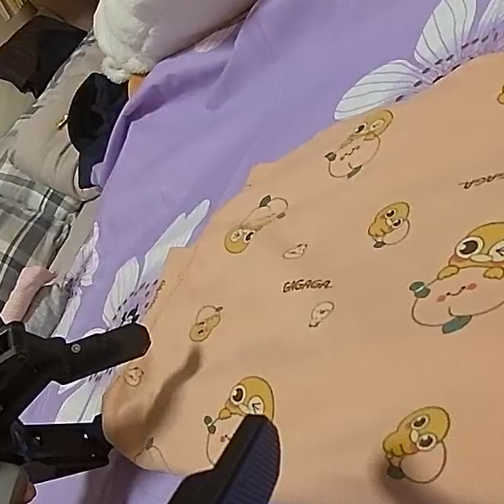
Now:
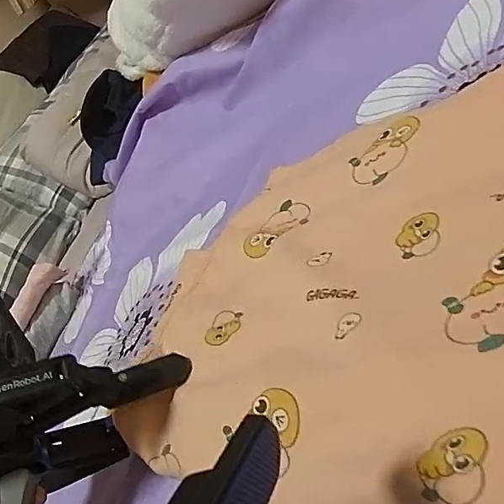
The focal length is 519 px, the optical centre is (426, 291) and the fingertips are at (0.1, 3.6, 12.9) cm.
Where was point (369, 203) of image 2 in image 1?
[343, 196]
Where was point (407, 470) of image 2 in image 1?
[375, 450]
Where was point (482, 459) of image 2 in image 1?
[444, 436]
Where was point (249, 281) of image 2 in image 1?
[229, 276]
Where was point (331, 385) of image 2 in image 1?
[305, 372]
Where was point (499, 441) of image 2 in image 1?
[461, 420]
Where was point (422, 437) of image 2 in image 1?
[390, 419]
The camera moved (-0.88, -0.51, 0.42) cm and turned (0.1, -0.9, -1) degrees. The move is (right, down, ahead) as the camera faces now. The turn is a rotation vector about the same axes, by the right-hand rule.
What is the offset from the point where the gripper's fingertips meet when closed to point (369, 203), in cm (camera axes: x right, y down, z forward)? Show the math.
Same point in image 1: (343, 196)
Lens distortion: small
Without the rotation = (343, 196) rotated by (-0.1, 0.9, 1) degrees = (353, 196)
Shift in x = 353 - 369 = -16 px
Pixels from centre = 353 - 426 = -73 px
Depth = (focal length × move right - pixels from centre × move ahead) / shift = (519 × (-0.88) - (-73) × 0.42) / (-16) = (-456.72 - (-30.66)) / (-16) = -426.06 / (-16) = 26.6 cm
Right of the camera = (x - centre x) × depth / focal length = (369 - 426) × 26.6 / 519 = -2.9 cm
Down from the camera = (y - centre y) × depth / focal length = (203 - 291) × 26.6 / 519 = -4.5 cm
From the fingertips = (right, down, depth) - fingertips = (-2.9, -4.5, 26.6) - (0.1, 3.6, 12.9) = (-3.0, -8.1, 13.7) cm
Between the fingers? no
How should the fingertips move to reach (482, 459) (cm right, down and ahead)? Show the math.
Same point in image 1: (444, 436)
Lens distortion: too large to triangulate
Depth ≈ 14.0 cm
Right of the camera ≈ 1.6 cm
Down from the camera ≈ 4.7 cm
From the fingertips = (right, down, depth) - fingertips = (1.6, 4.7, 14.0) - (0.1, 3.6, 12.9) = (1.5, 1.1, 1.1) cm
Between the fingers? maybe
